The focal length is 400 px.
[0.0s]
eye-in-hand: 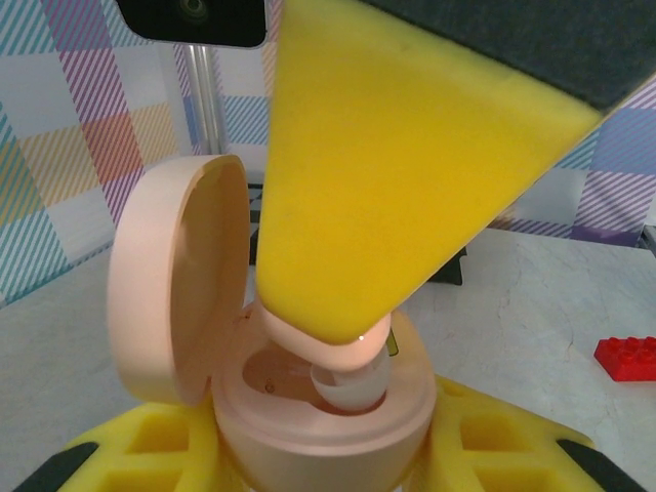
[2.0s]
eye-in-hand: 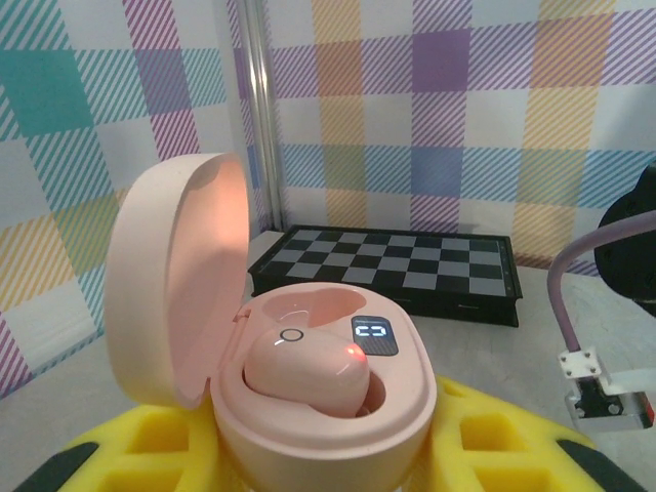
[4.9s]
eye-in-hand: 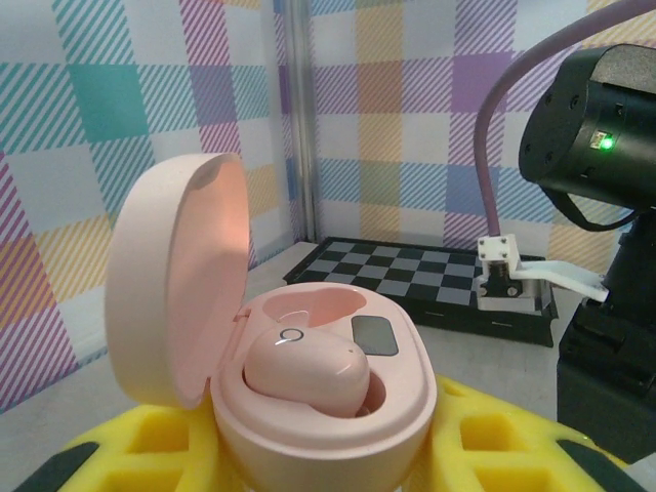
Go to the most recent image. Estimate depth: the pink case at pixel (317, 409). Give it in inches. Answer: 2.4 in.
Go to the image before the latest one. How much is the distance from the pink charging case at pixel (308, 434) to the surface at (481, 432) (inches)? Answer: 1.3 in.
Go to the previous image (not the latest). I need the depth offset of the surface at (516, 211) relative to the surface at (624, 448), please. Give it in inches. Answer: 13.4 in.
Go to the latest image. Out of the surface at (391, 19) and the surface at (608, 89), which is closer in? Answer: The surface at (608, 89).
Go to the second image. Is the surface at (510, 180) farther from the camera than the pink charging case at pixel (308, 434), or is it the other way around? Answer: The surface at (510, 180).
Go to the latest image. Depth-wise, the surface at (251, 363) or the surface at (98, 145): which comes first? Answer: The surface at (251, 363).
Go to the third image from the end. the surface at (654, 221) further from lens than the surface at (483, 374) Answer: Yes.
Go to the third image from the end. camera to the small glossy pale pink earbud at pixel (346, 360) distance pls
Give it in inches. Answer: 2.3 in.
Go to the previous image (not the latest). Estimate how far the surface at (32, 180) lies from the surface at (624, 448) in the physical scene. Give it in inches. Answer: 25.2 in.
